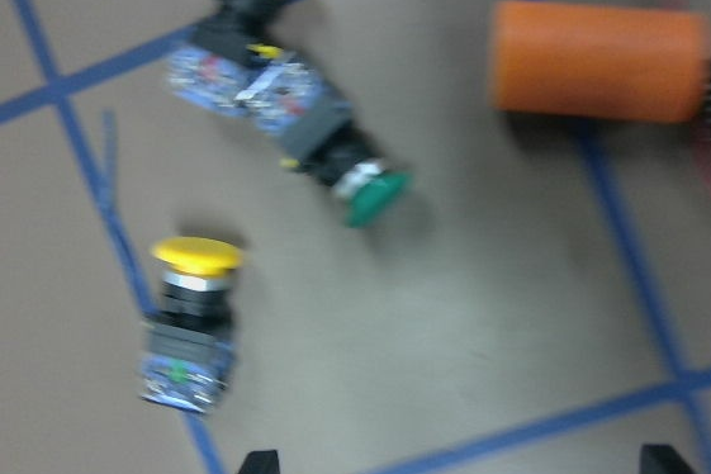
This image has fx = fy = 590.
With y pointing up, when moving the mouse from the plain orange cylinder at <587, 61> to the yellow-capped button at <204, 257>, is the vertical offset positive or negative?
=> negative
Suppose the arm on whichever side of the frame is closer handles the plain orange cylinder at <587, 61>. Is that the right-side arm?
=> yes
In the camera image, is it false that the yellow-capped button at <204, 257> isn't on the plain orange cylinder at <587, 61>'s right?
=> no
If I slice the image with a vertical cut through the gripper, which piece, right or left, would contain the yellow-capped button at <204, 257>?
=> left
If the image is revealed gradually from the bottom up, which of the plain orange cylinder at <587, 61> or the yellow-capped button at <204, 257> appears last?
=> the plain orange cylinder
